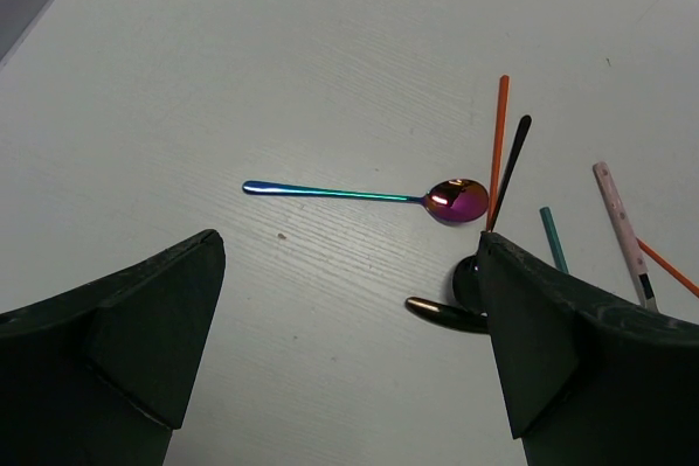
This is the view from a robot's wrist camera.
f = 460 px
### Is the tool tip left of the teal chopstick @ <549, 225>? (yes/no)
yes

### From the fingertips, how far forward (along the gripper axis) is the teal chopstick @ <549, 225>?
16.7 cm

